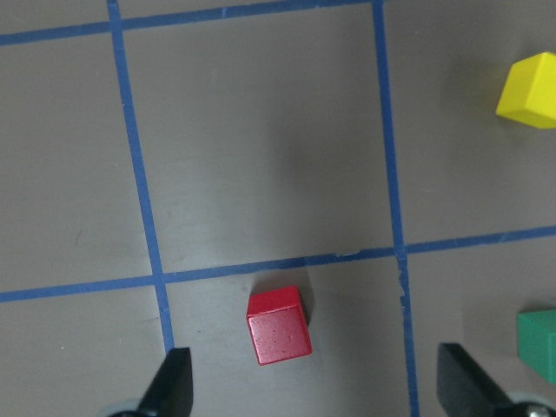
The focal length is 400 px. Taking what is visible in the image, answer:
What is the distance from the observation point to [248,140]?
38.1 cm

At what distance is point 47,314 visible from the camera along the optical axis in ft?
1.311

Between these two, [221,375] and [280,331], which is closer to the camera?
[280,331]

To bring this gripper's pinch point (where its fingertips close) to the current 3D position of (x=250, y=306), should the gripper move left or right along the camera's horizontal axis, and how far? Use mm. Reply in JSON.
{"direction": "left", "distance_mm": 40}

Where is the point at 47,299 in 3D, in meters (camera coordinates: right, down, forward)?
(-0.230, 0.088, 0.398)

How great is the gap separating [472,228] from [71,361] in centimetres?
42.3

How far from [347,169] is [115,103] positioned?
0.741 feet

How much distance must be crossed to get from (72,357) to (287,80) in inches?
13.66

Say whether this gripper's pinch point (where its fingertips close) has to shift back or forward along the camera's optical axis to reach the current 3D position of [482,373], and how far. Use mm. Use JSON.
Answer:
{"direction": "back", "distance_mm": 39}

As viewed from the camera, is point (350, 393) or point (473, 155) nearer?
point (473, 155)

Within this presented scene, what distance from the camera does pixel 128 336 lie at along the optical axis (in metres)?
0.405

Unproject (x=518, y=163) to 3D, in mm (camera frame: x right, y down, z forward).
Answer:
(231, -45, 390)

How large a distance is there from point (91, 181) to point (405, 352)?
0.355m

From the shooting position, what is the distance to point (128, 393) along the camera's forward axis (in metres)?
0.412

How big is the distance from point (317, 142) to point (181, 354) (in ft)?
0.915

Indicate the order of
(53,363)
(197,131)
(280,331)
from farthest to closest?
(53,363) → (197,131) → (280,331)

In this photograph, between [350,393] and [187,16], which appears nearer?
[187,16]

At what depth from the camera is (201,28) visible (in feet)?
1.202

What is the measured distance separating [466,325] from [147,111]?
1.246ft

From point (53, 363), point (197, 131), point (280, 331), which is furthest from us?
point (53, 363)

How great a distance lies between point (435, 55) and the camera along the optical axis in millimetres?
375

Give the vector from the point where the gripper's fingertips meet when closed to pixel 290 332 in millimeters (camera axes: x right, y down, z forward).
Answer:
(-3, 50, 194)

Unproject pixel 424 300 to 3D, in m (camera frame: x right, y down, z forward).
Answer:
(0.145, 0.091, 0.407)

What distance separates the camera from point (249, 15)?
36.6 cm

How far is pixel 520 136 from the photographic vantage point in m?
0.387

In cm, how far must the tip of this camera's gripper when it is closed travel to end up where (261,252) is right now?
23.9

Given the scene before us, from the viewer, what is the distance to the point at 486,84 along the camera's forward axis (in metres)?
0.379
